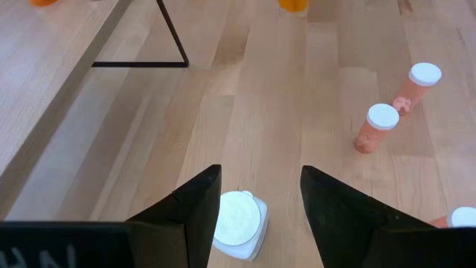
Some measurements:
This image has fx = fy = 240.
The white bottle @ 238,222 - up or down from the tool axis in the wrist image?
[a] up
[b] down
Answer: b
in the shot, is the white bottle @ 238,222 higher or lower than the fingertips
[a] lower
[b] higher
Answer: a
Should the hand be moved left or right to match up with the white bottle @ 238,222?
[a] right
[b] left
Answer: b
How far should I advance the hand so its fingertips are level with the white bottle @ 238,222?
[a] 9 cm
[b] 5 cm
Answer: b
